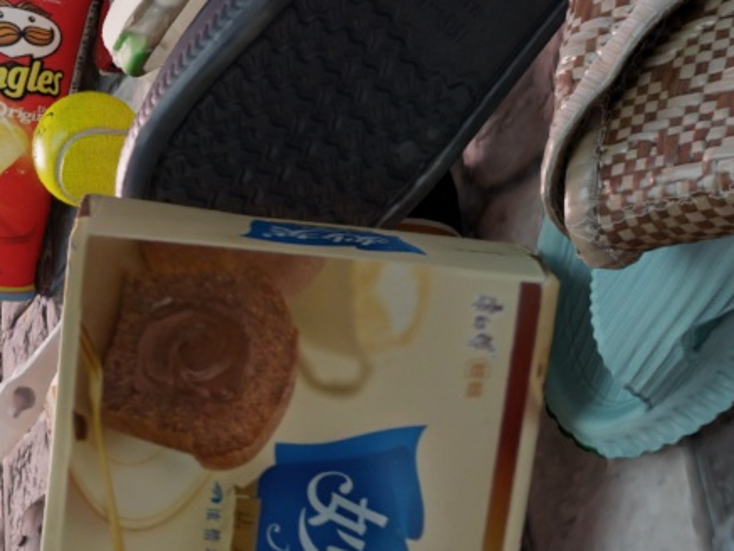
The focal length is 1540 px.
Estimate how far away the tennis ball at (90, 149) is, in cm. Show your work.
Opposite edges: (77, 92), (77, 206)
True size ≈ 6.4 cm
Size in the image = 206 − 92 = 114 px
Depth = focal length × true size / size in the image = 1540 × 6.4 / 114 = 86.5 cm
